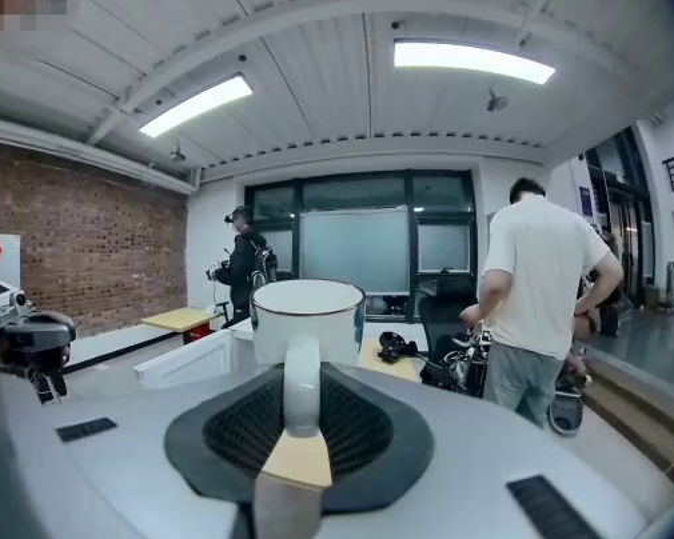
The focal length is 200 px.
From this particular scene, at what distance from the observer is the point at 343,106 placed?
182.1 cm

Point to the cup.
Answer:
(308, 312)

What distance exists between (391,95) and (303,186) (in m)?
1.886

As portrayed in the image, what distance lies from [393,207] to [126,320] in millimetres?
4250

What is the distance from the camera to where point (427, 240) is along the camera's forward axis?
289.7cm

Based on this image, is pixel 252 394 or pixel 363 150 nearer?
pixel 252 394

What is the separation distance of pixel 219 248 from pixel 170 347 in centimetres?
177.7

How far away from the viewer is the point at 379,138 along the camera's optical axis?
2.464m

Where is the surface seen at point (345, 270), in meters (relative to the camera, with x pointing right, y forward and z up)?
(0.123, 3.067, -0.012)

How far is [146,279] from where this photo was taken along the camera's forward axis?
2236 millimetres

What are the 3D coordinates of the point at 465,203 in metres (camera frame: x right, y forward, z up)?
(1.991, 2.849, 0.985)

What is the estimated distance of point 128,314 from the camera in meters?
1.930

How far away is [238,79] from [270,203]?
7.447 ft

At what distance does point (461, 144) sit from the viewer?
2.346 m

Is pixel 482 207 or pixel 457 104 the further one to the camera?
pixel 482 207

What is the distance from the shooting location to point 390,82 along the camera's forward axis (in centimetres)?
149.1

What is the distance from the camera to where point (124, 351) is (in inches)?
69.18
